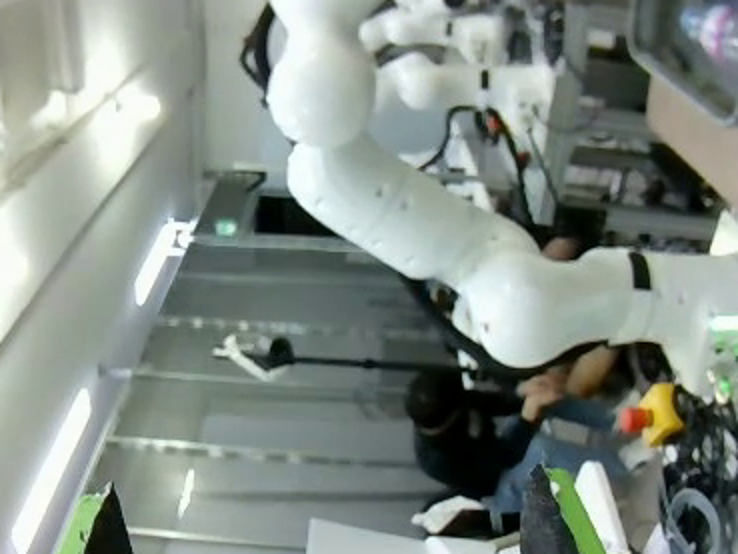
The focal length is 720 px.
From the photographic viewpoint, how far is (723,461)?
2.952ft

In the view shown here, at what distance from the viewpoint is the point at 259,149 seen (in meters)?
5.780

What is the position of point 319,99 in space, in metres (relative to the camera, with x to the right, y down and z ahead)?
(-0.045, -0.168, 0.680)

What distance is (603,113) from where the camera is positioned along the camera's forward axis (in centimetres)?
187.7

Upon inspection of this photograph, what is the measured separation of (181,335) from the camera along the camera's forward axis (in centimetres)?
460.4

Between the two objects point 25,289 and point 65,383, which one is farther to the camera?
point 65,383

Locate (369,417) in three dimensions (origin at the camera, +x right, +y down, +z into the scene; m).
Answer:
(0.007, 0.826, 4.292)

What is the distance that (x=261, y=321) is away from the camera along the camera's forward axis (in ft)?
15.632

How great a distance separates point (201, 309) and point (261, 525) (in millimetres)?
1722

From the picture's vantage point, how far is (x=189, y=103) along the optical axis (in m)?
5.559

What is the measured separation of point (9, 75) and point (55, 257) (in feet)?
2.898

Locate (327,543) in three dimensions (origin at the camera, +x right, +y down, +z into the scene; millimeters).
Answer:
(-64, 441, 1162)

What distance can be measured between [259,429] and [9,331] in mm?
1708

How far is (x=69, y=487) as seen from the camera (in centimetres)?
326.2

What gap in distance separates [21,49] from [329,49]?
2.610 m

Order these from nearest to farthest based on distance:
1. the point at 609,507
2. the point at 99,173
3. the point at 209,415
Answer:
the point at 609,507
the point at 99,173
the point at 209,415

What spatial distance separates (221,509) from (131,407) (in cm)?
90.4

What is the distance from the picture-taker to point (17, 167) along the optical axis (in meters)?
2.779

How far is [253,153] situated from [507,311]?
521.4 centimetres

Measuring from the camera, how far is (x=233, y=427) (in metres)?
4.080

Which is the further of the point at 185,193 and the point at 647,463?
the point at 185,193

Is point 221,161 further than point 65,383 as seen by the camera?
Yes

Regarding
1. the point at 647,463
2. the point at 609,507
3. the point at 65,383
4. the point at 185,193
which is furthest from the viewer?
the point at 185,193
